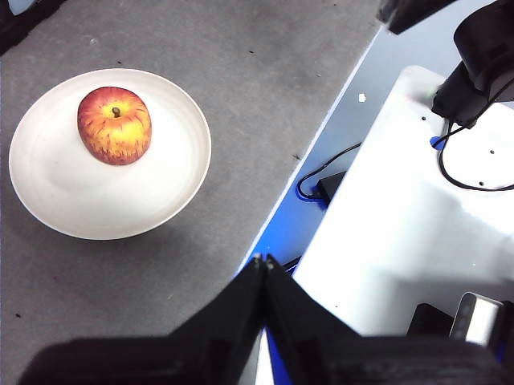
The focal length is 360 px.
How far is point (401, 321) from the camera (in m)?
0.368
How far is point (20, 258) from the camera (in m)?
0.354
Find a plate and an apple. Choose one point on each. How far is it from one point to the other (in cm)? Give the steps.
Plate: at (72, 193), depth ≈ 37.7 cm
Apple: at (115, 124), depth ≈ 36.0 cm
Offset in the image plane ≈ 8.5 cm
Depth offset = 37.7 − 36.0 = 1.7 cm
Straight-line distance = √(offset in the image plane² + depth offset²) = √(8.5² + 1.7²) = 8.7 cm
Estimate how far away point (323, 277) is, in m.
0.374
